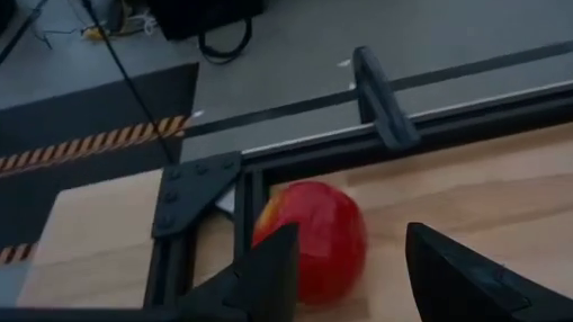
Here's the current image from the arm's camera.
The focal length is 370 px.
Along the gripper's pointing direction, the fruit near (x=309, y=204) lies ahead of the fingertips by 8 centimetres.
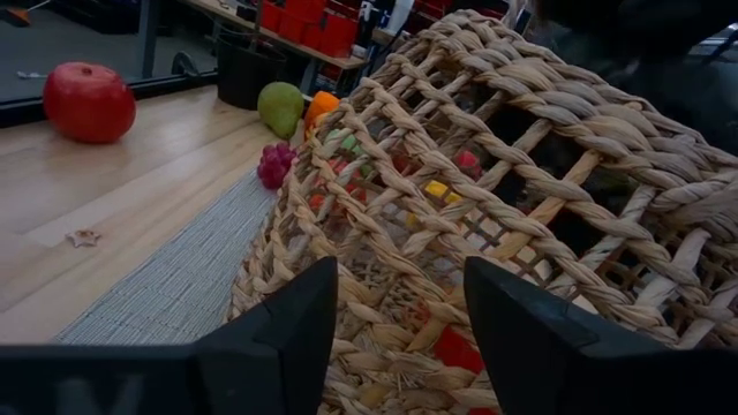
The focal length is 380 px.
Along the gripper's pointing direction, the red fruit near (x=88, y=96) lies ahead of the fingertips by 29 centimetres.
